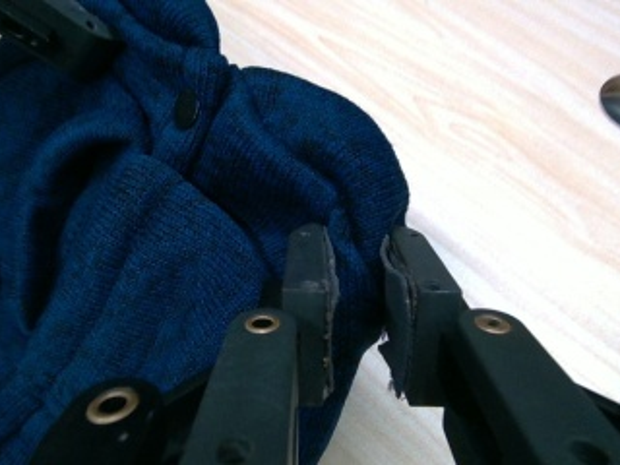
Checking: how far is pixel [161, 229] from my camera right now? (in centimeters) Format: JSON
Answer:
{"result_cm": 9.5}
Checking: how far is pixel [196, 299] from my camera right now? (in centimeters) Format: JSON
Answer:
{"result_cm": 9.2}
Checking: how far is pixel [607, 217] from my camera right now? (in centimeters) Format: JSON
Answer:
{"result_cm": 20.1}
Checking: how far is pixel [353, 173] from my camera right now? (in centimeters) Format: JSON
Answer:
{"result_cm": 9.0}
